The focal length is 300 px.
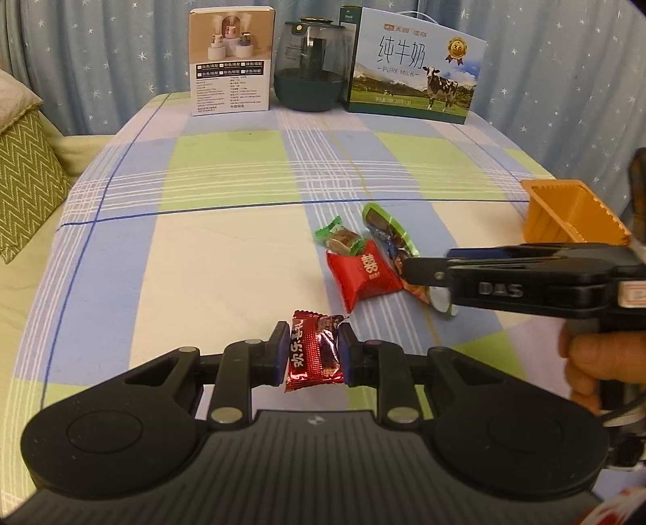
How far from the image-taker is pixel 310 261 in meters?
0.252

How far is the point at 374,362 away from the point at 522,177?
1.665ft

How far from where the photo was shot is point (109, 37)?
61.5 centimetres

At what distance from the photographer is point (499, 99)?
0.656 metres

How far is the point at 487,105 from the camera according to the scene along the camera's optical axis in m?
0.678

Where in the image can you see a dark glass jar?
(311,67)

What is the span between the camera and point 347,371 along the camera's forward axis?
0.330 ft

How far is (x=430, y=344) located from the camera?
20.7 centimetres

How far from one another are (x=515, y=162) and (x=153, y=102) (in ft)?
2.403

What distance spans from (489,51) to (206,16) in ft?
2.317

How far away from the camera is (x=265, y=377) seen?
0.093 meters

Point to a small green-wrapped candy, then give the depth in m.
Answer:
(341, 240), 0.251 m

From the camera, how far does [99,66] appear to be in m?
0.677

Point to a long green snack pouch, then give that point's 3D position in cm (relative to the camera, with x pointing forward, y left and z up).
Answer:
(390, 234), at (24.0, -6.1, 1.7)

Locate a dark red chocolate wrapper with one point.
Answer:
(313, 349)

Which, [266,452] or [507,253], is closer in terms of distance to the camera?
[266,452]

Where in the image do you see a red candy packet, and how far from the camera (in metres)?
(365, 275), 0.211 metres

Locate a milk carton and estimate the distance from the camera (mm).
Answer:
(416, 65), 450 mm

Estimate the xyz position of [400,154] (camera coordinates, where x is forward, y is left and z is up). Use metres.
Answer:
(0.402, -0.121, 0.144)

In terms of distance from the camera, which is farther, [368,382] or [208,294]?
[208,294]

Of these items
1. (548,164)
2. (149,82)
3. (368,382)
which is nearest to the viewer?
(368,382)

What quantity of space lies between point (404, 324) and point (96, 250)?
0.916 feet

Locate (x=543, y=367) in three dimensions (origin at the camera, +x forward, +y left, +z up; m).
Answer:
(0.194, -0.199, -0.097)
